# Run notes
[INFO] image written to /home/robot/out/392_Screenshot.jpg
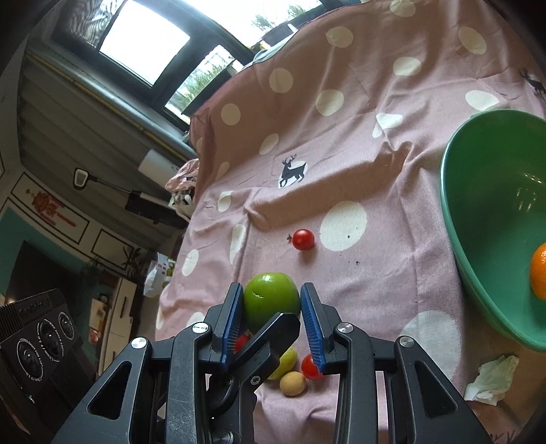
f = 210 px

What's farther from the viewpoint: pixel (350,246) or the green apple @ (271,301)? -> pixel (350,246)
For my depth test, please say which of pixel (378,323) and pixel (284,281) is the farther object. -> pixel (378,323)
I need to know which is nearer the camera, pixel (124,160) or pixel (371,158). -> pixel (371,158)
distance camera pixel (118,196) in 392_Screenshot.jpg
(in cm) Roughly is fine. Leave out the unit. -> 148
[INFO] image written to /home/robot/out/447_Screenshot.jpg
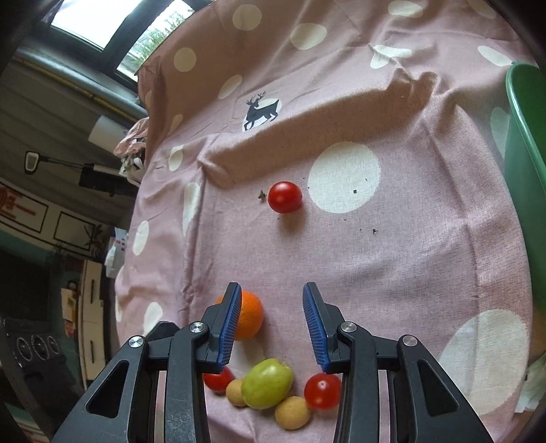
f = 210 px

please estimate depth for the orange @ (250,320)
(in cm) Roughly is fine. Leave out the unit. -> 14
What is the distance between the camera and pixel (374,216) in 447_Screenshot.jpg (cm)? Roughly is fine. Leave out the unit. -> 14
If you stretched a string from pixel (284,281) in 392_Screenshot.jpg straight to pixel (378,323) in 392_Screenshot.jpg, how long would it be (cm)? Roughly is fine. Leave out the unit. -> 12
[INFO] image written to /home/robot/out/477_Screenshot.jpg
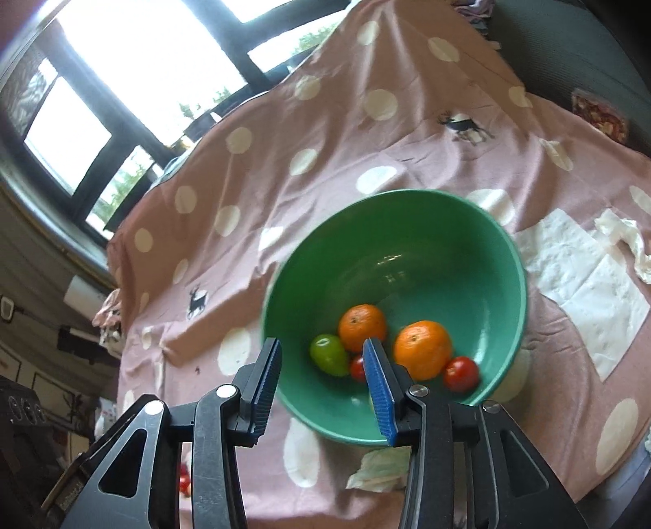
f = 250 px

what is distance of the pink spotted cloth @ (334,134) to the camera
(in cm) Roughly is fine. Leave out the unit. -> 44
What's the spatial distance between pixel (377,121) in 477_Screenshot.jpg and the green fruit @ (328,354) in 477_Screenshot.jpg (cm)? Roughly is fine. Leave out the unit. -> 42
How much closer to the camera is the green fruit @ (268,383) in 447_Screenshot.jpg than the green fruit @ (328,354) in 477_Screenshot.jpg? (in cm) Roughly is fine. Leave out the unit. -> 10
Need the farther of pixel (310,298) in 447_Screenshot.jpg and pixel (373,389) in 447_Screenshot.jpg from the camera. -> pixel (310,298) in 447_Screenshot.jpg
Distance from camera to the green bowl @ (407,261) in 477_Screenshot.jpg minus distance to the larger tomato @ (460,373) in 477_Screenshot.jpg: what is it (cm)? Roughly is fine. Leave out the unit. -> 9
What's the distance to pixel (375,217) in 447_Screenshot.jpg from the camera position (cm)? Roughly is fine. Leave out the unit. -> 14
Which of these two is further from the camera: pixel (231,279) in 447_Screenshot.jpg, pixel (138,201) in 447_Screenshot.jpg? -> pixel (138,201) in 447_Screenshot.jpg
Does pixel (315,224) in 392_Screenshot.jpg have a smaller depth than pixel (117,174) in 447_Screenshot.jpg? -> yes
